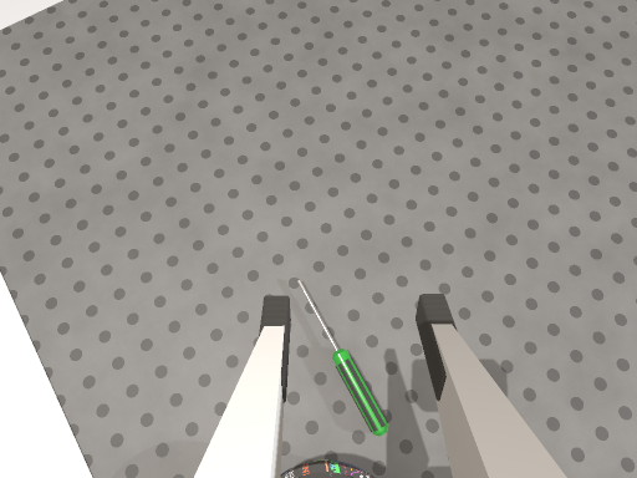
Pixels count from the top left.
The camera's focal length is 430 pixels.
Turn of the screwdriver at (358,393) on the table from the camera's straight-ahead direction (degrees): 27
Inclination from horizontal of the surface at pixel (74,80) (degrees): 0
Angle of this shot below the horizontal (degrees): 71
